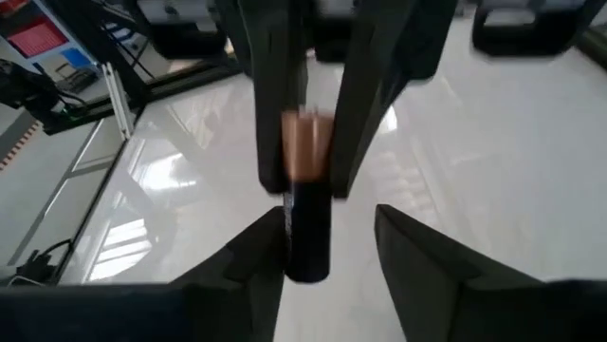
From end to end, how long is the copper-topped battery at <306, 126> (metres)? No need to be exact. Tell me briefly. The overall length of the copper-topped battery at <306, 126> works out to 0.02 m.
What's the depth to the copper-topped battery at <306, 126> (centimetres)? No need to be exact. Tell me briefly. The depth of the copper-topped battery at <306, 126> is 8 cm.
